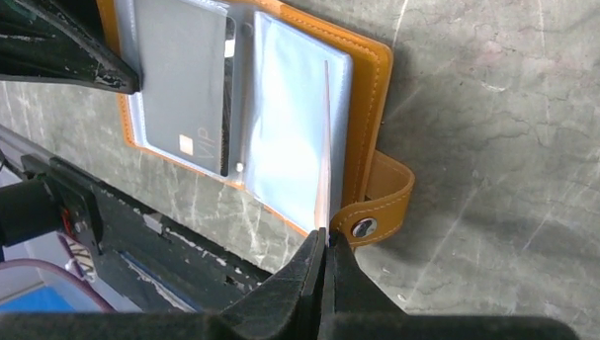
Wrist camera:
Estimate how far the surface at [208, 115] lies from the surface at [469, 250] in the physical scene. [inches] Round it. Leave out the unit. 5
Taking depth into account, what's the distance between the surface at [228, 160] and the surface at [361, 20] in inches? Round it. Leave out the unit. 4
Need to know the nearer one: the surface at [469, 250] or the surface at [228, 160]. surface at [469, 250]
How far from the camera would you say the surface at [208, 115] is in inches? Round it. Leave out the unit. 9
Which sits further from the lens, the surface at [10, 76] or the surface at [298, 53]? surface at [10, 76]
